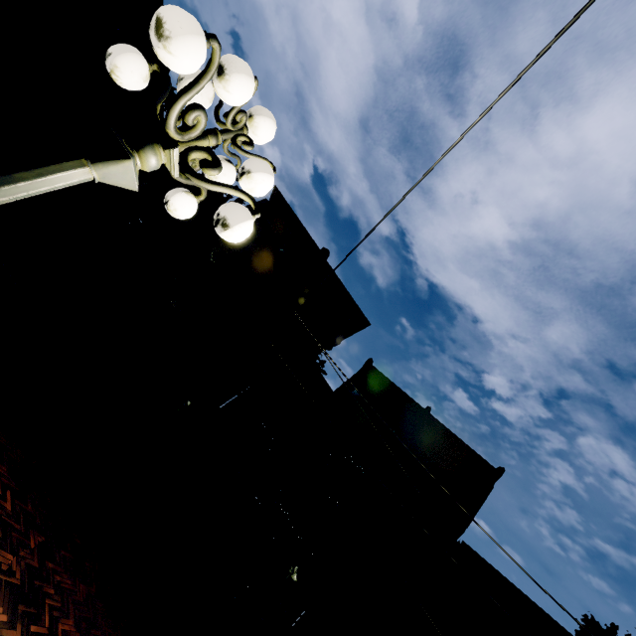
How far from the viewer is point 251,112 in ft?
7.39

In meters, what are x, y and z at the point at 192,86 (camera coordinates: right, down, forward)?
(-0.69, -1.27, 1.75)

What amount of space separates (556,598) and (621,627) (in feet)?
33.4

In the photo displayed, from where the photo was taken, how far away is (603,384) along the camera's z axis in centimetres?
7900

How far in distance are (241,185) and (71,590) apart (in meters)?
5.94

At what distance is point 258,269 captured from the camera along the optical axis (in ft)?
67.9

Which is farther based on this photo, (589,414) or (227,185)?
(589,414)

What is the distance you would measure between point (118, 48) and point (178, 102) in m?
0.70

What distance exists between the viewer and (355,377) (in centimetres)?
2267

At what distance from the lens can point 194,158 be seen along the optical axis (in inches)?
83.1

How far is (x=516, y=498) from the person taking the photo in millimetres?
75188

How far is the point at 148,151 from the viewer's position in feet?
6.21

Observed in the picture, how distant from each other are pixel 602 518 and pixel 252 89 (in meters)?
103

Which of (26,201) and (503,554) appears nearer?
(26,201)

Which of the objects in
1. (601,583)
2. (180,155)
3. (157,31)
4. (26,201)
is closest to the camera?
(157,31)

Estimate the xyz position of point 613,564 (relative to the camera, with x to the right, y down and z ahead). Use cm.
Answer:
(6119, 5111, 6581)

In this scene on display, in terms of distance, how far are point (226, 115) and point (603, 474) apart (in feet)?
340

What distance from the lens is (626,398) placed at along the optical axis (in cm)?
7644

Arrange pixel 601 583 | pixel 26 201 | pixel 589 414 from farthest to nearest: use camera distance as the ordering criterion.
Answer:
pixel 589 414, pixel 601 583, pixel 26 201

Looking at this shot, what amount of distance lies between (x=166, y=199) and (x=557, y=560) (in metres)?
99.8

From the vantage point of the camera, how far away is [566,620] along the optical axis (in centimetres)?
6344

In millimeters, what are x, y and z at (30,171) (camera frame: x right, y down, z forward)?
(-1469, -749, 1624)
